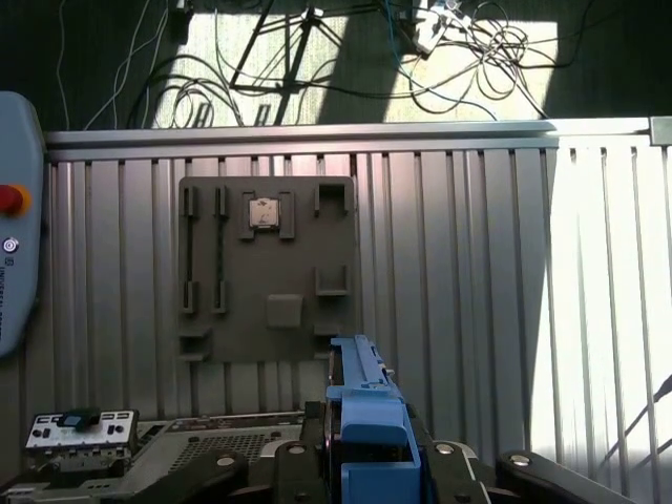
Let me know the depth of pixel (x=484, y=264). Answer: 20 inches
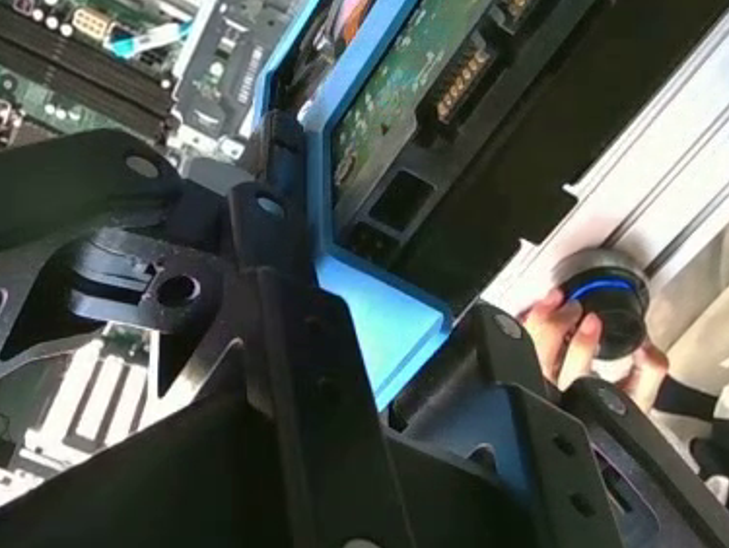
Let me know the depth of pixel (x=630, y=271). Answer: 22 inches
